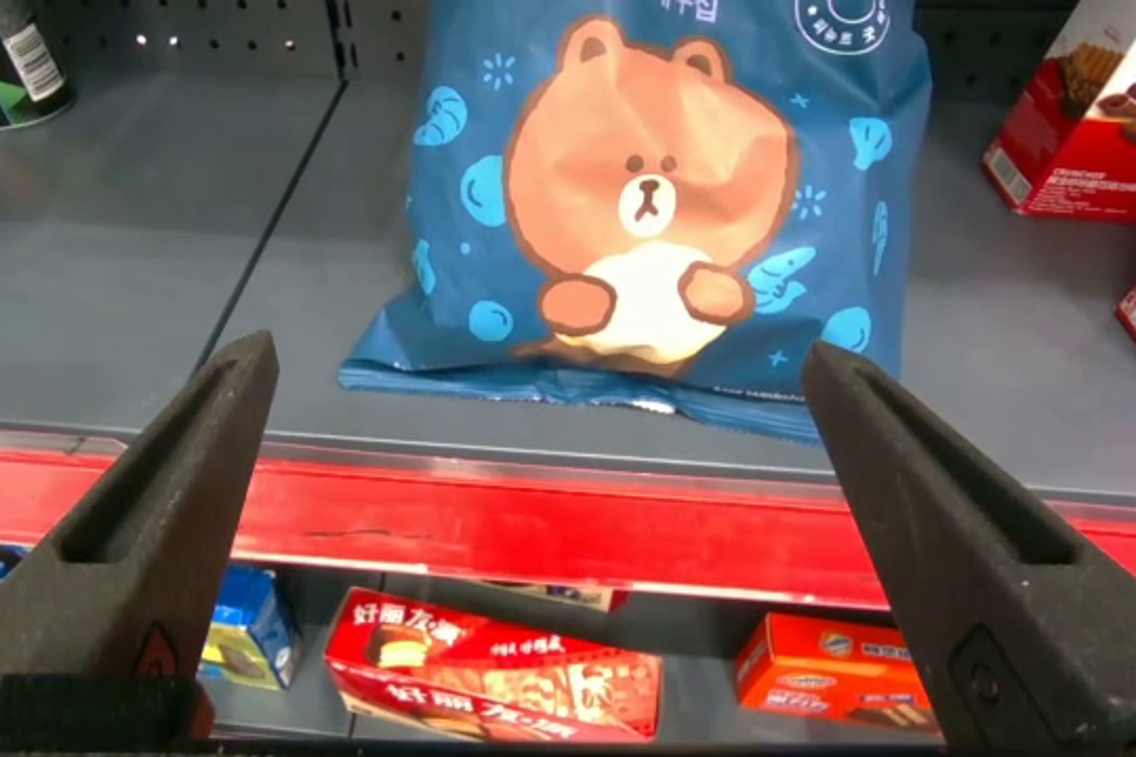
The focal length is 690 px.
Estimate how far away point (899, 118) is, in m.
0.184
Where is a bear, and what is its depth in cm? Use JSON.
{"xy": [651, 177], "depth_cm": 17.5}
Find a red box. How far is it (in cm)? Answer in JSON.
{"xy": [459, 673], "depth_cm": 45.4}
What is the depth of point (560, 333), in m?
0.195
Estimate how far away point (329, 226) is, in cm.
30.1
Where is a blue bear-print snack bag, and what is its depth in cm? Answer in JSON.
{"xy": [670, 139], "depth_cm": 17.2}
